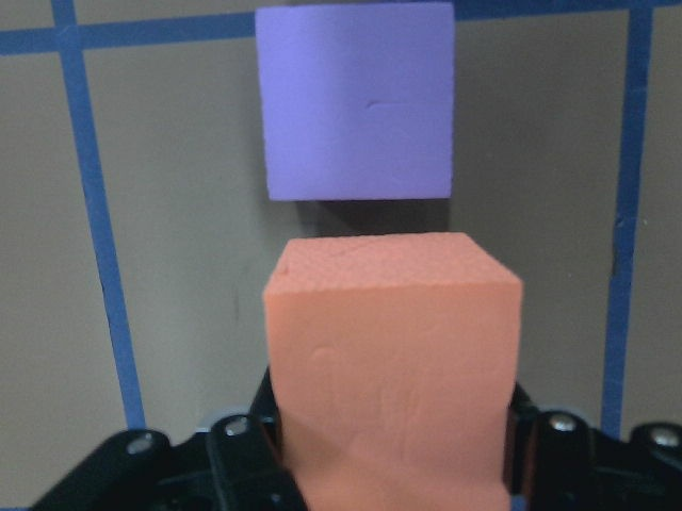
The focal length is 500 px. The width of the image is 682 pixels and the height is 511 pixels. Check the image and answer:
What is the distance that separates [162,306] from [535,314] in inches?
7.01

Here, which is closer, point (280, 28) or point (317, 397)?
point (317, 397)

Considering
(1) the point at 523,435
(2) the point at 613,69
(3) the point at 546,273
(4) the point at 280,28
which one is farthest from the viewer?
(3) the point at 546,273

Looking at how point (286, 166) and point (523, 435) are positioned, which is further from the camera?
point (286, 166)

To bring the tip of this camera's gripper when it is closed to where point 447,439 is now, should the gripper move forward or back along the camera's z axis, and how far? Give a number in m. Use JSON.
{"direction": "back", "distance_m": 0.040}

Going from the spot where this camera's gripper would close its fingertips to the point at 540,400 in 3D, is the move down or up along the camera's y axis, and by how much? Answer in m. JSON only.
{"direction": "down", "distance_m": 0.034}

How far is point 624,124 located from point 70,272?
26.0 cm

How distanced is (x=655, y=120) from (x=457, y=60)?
0.295 feet

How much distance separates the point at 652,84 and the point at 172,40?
0.204 metres

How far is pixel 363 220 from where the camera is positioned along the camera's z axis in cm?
22.7

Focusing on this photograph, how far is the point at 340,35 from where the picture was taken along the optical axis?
150 millimetres

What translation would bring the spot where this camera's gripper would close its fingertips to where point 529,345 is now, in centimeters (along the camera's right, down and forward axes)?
(7.5, 0.6, 8.1)

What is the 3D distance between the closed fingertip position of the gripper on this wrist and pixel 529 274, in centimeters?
10.6

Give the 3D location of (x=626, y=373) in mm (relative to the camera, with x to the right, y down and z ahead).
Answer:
(135, 58, 243)

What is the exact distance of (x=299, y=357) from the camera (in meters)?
0.114

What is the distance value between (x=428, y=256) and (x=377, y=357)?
3.5cm

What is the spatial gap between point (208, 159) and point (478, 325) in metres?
0.154

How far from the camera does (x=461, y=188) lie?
223 millimetres

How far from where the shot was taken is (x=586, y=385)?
24.5 cm

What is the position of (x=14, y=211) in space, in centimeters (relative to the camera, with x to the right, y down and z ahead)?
(-15.5, -2.0, 22.9)

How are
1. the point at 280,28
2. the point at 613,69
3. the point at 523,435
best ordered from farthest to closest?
1. the point at 613,69
2. the point at 280,28
3. the point at 523,435

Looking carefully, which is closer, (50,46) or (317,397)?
(317,397)

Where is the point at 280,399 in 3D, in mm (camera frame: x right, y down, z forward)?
(-16, 34, 117)

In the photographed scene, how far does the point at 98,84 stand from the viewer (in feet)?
0.705

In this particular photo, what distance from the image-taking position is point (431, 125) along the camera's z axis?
0.506 ft

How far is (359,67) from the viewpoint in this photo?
0.498 ft

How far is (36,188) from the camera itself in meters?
0.226
